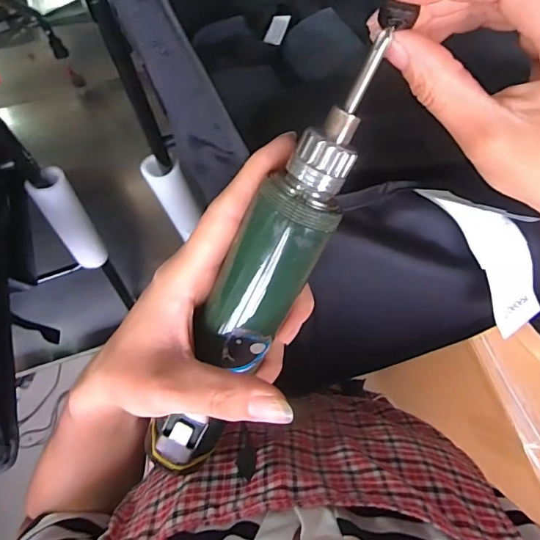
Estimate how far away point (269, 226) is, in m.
0.202
